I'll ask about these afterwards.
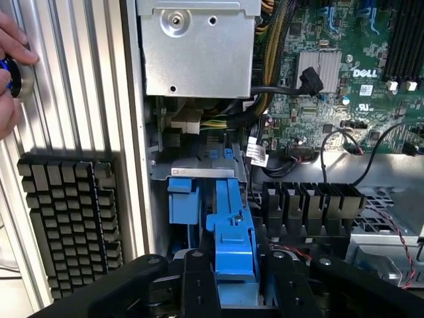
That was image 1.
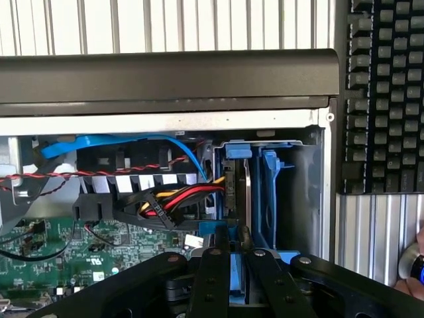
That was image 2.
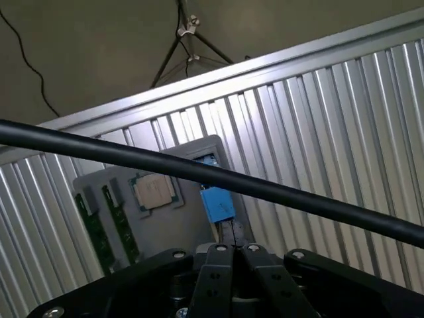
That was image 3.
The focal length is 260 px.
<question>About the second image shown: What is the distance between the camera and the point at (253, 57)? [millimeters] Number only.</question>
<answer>154</answer>
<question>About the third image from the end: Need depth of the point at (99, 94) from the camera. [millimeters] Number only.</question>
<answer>325</answer>
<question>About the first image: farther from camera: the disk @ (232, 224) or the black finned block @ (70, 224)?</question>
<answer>black finned block</answer>
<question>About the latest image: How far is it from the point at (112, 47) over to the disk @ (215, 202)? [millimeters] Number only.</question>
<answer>1183</answer>
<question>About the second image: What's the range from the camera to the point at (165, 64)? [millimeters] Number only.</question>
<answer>152</answer>
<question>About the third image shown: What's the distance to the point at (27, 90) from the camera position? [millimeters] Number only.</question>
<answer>1161</answer>
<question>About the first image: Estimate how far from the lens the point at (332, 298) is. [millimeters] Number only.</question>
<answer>98</answer>
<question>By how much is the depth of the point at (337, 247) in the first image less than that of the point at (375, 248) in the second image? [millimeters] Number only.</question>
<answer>73</answer>
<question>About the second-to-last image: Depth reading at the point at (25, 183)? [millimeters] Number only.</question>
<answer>168</answer>
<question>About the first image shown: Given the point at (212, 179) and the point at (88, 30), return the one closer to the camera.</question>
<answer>point at (212, 179)</answer>
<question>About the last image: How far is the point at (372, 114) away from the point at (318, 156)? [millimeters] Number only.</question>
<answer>93</answer>
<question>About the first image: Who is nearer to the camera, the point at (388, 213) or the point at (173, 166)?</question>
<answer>point at (173, 166)</answer>
